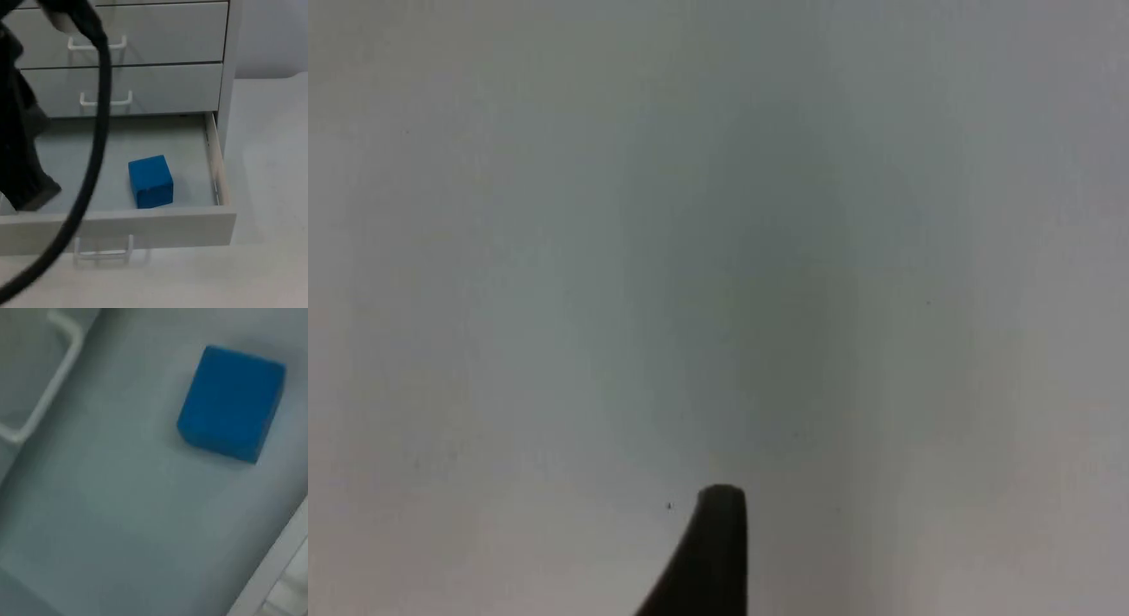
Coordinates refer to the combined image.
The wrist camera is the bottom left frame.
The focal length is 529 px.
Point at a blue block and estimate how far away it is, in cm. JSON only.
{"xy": [233, 404], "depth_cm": 32.2}
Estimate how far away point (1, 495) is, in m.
0.427
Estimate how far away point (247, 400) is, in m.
0.319
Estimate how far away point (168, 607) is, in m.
0.366
